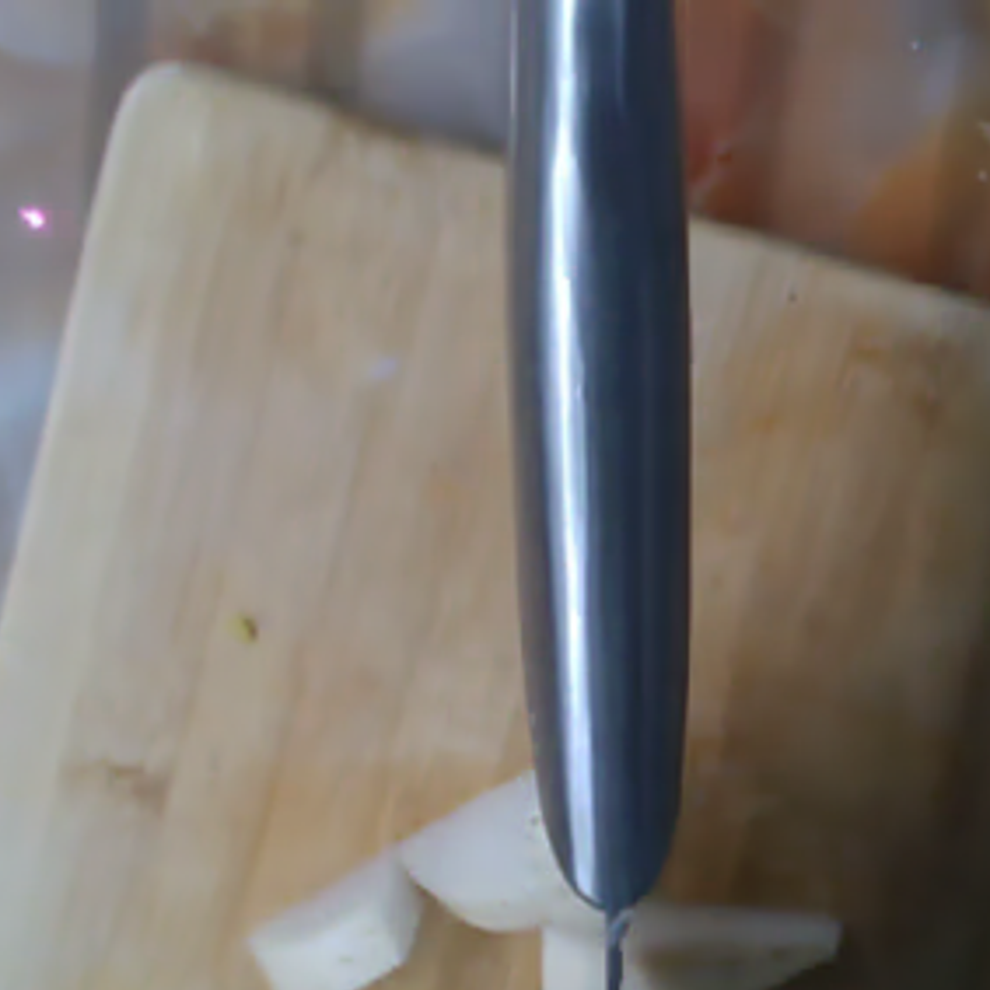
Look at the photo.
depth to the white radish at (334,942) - 11.3 in
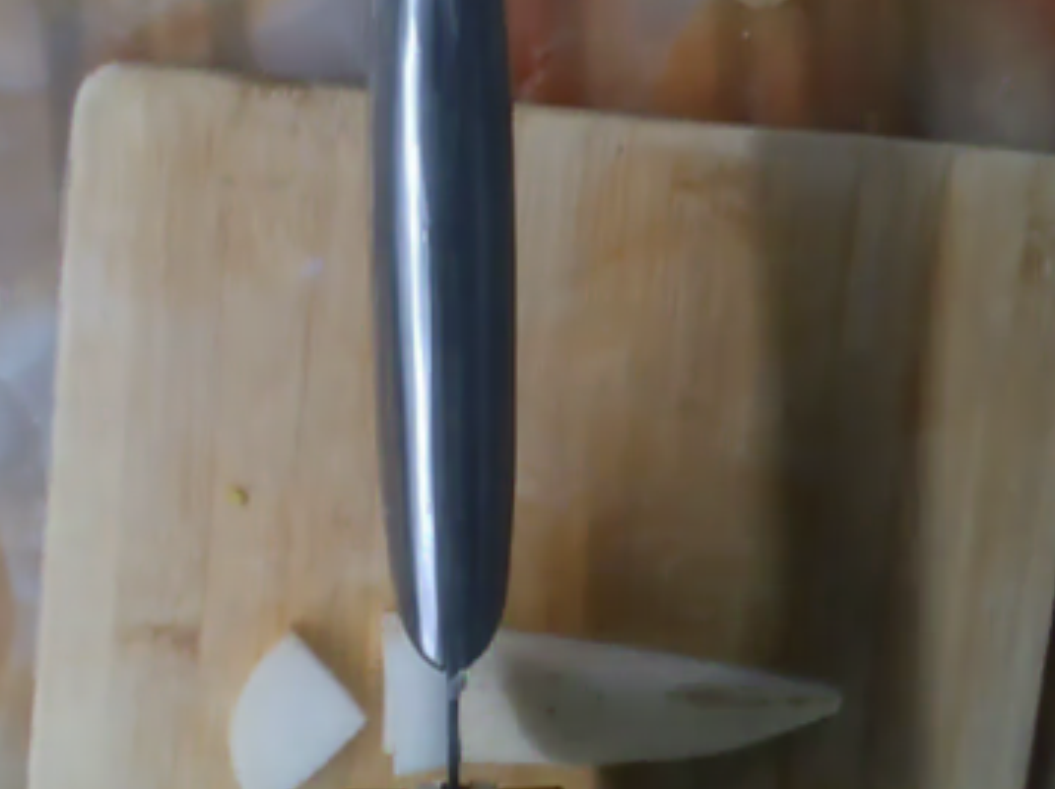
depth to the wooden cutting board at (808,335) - 12.0 in
